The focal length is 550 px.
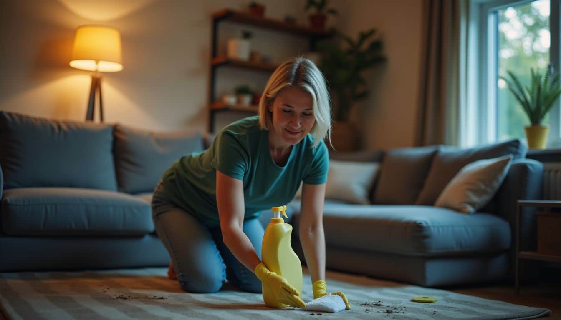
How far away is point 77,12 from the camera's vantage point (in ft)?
12.6

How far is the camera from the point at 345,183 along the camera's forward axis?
3668 millimetres

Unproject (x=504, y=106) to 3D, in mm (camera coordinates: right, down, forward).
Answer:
(1497, -361, 3707)

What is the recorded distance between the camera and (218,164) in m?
1.82

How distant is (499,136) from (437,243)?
1.56 metres

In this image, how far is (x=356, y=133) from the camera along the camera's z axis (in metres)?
4.52

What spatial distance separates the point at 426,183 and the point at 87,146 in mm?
2013

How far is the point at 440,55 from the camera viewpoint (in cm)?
386

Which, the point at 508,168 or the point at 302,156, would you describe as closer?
the point at 302,156

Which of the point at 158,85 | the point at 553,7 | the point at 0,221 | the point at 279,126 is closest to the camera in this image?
the point at 279,126

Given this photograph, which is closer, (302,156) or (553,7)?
(302,156)

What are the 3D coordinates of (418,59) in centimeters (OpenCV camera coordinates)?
(102, -75, 413)

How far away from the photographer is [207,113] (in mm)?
4371

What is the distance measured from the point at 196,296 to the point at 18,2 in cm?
259

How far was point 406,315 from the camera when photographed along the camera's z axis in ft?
5.78

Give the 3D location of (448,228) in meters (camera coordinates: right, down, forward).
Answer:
(0.76, 0.31, 2.52)

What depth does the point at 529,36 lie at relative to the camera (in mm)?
3523

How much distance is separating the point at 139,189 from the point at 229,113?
131 centimetres

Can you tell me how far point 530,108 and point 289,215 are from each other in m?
1.52

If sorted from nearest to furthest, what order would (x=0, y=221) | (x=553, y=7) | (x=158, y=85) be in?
(x=0, y=221)
(x=553, y=7)
(x=158, y=85)

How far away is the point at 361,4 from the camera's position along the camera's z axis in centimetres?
471

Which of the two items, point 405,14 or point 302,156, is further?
point 405,14

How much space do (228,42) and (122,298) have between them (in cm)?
273
